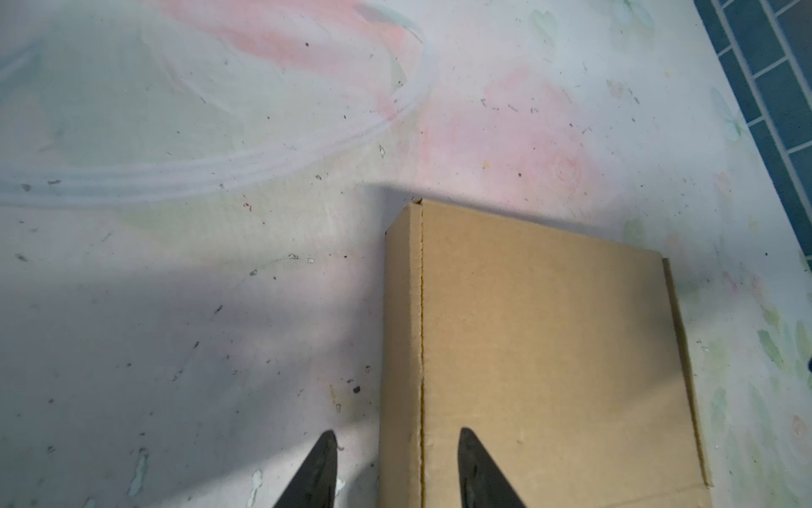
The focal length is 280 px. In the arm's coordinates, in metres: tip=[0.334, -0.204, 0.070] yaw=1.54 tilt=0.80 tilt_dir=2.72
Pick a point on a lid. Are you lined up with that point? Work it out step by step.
Lid: at (549, 352)
Going straight down, the gripper lands at: (348, 412)
Offset right in the image ≈ 0.097 m
Offset up in the image ≈ 0.027 m
Image right, in the arm's axes = (cos(yaw), sin(yaw)) = (cos(1.54), sin(1.54)) = (0.031, 1.000)
Image up, in the arm's axes = (-sin(yaw), cos(yaw)) = (-1.000, 0.031)
Move = offset right × image right + offset up × image up = 0.097 × (0.031, 1.000) + 0.027 × (-1.000, 0.031) = (-0.024, 0.098) m
New position = tip + move = (0.334, -0.204) + (-0.024, 0.098) = (0.310, -0.106) m
Length of the move = √((-0.024)² + 0.098²) = 0.101 m
Lined up (within 0.02 m)? 0.101 ≥ 0.02, so no
